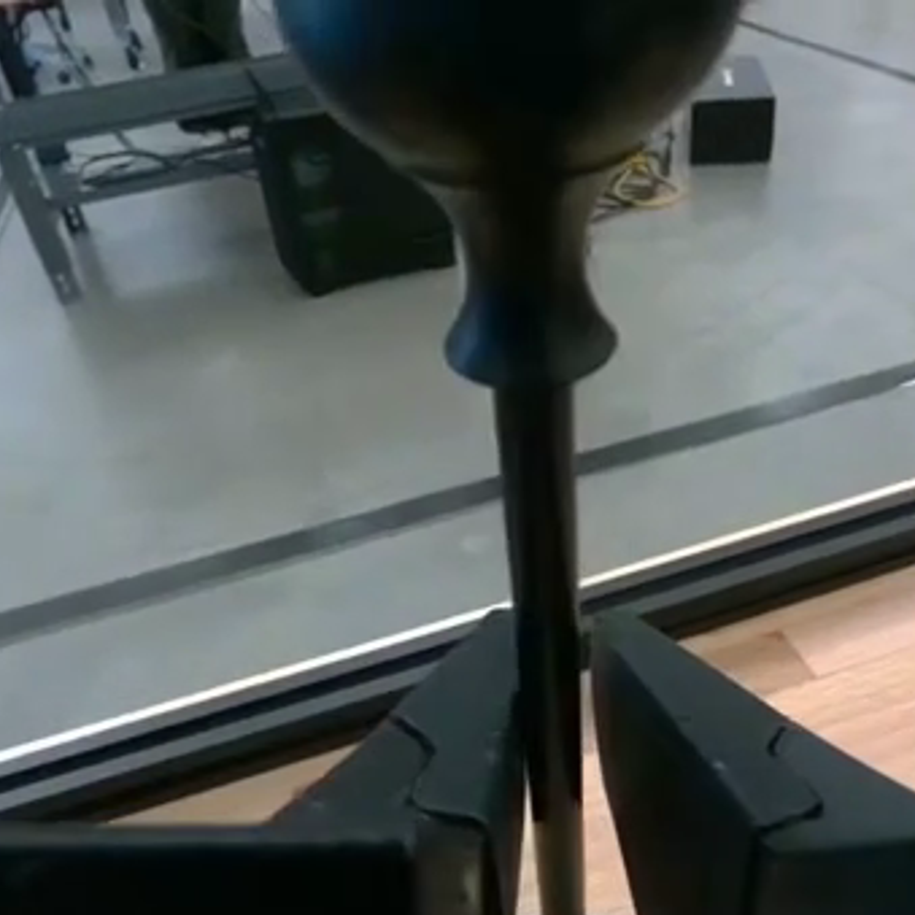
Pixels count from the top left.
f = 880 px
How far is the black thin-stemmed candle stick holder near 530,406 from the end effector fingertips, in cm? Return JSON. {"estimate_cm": 4.4}
